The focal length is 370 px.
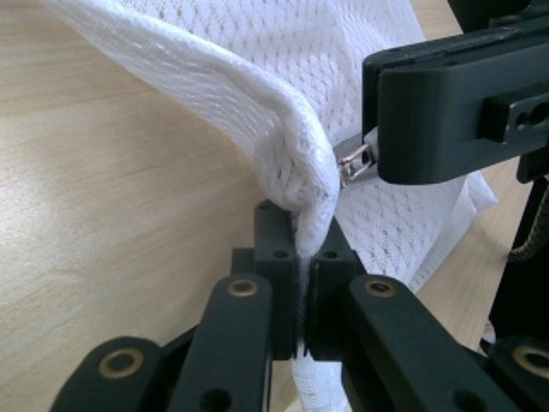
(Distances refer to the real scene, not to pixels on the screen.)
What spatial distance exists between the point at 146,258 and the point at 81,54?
0.067m

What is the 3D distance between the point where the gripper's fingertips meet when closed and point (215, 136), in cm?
5.1

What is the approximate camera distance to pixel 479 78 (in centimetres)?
6.9

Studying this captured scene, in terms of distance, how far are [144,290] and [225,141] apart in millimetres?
65

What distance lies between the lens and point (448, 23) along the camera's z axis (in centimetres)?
42.2

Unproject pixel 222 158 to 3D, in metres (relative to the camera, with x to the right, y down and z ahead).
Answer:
(-0.020, -0.018, 0.141)

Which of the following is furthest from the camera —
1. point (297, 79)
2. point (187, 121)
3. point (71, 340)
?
point (297, 79)

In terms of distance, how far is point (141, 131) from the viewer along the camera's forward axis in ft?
0.393

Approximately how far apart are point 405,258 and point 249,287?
0.131 meters

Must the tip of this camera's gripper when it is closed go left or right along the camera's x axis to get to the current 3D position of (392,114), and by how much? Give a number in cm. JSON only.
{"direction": "right", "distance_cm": 2.0}

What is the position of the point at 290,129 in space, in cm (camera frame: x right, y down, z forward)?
(0.4, -1.9, 9.2)

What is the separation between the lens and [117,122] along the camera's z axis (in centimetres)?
11.5

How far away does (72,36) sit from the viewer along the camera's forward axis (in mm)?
112

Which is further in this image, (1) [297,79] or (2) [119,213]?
(1) [297,79]

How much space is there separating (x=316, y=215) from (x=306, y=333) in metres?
0.027

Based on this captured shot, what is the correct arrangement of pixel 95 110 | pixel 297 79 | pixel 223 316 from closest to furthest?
1. pixel 223 316
2. pixel 95 110
3. pixel 297 79

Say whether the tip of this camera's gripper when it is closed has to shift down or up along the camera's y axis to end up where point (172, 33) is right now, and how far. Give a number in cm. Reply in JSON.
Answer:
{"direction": "up", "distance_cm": 4.9}

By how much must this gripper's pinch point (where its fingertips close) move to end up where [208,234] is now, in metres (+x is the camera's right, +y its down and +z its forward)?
(-0.026, 0.002, 0.013)

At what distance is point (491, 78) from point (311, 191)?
0.138ft

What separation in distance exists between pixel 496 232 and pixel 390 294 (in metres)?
0.316

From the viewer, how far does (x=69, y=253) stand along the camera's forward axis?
0.311 feet

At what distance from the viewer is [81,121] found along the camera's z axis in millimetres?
107

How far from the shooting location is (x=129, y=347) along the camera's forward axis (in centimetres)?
5.7

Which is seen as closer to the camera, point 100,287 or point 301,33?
point 100,287

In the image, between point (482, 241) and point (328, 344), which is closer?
point (328, 344)

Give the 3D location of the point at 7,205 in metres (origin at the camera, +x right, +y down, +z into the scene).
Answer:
(-0.066, 0.000, 0.088)

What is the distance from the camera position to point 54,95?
0.339 feet
